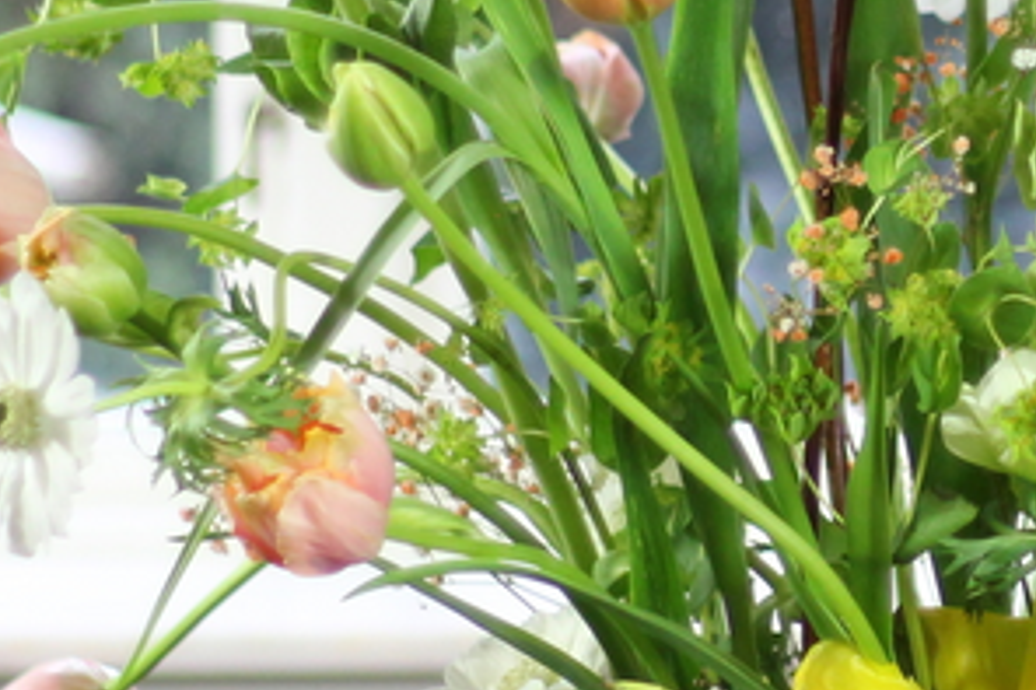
measured depth of the white flower at <15, 411> ... 40.0 inches.
